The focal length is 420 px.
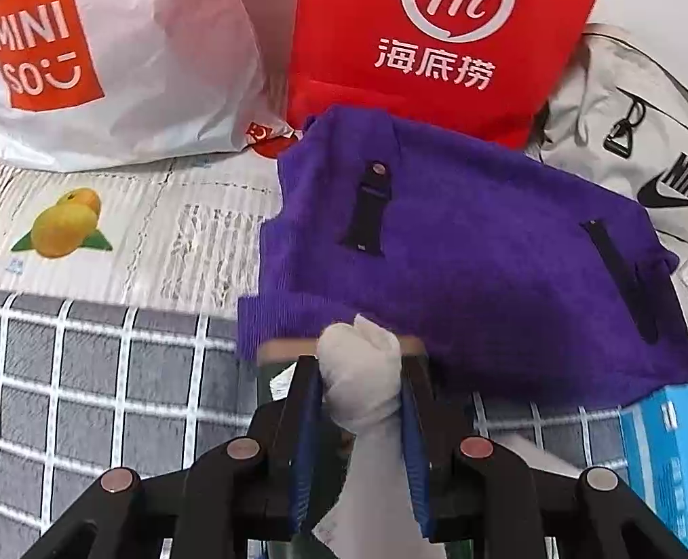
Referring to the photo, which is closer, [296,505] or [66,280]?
[296,505]

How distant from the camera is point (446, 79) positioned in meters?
0.305

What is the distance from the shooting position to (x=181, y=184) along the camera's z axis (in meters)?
0.296

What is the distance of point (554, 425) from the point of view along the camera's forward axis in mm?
242

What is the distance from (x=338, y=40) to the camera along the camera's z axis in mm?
283

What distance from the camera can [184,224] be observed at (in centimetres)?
27.8

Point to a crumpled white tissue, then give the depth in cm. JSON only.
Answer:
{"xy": [370, 443], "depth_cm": 11.1}

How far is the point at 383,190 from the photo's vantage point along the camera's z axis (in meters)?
0.323

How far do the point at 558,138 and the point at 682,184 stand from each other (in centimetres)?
15.7

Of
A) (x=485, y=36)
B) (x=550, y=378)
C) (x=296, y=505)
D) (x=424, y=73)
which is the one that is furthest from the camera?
(x=424, y=73)

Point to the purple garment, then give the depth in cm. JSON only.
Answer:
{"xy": [471, 254], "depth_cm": 30.6}

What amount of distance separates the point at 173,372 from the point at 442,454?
0.172 meters

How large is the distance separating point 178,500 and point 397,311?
20.6 cm

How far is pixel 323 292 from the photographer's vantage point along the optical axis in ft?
0.815

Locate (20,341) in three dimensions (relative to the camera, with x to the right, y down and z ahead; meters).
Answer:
(-0.191, 0.039, 0.189)

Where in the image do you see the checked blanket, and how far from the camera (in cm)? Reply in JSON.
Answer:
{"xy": [24, 402], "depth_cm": 18.1}

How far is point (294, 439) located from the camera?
8.5 cm

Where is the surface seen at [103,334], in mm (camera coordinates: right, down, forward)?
(-134, 32, 204)

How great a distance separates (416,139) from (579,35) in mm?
171
